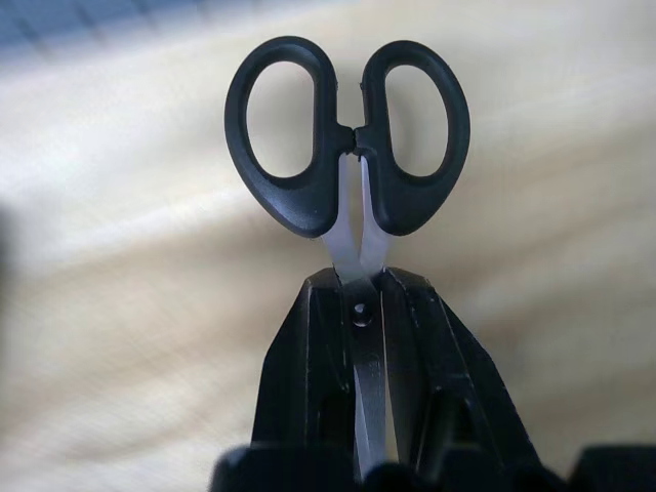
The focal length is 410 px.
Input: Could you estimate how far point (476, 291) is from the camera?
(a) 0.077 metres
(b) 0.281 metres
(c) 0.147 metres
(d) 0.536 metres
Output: c
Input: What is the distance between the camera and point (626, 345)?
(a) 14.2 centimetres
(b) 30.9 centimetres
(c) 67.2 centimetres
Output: a
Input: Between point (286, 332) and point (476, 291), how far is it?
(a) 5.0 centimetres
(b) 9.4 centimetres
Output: b
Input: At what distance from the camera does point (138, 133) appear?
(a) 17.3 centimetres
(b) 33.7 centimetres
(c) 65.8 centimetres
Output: a
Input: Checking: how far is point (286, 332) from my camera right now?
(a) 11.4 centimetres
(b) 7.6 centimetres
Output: b
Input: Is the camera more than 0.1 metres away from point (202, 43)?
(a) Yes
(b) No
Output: a
